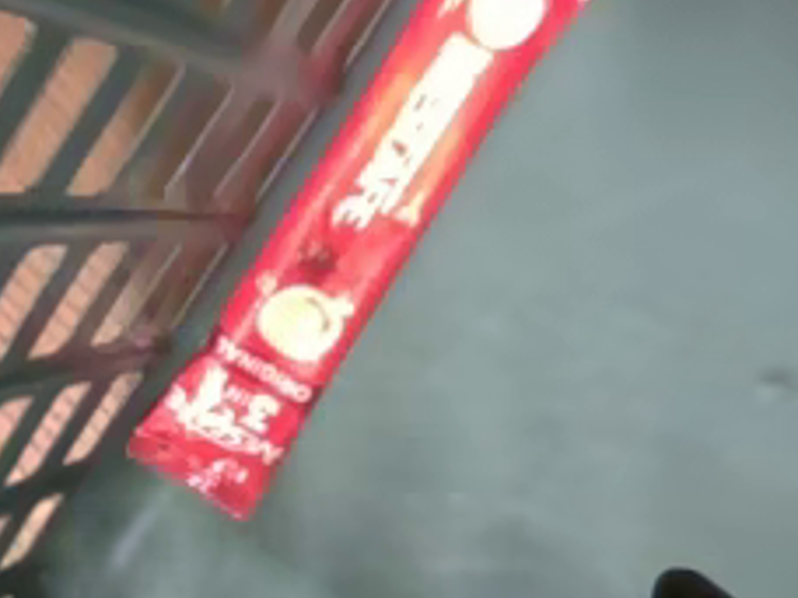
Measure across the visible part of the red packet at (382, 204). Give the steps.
Real span ≈ 2.8 cm
Opposite edges: (319, 163), (421, 230)
Apparent span = sqrt((421 - 319)^2 + (230 - 163)^2) = 122 px
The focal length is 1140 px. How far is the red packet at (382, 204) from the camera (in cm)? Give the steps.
Distance from the camera = focal length * real span / apparent span = 1140 * 2.8 / 122 = 26.2 cm
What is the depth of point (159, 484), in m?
0.28
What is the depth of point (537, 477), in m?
0.26
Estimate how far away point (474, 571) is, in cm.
26.9
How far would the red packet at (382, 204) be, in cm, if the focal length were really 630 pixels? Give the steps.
Distance from the camera = focal length * real span / apparent span = 630 * 2.8 / 122 = 14.5 cm
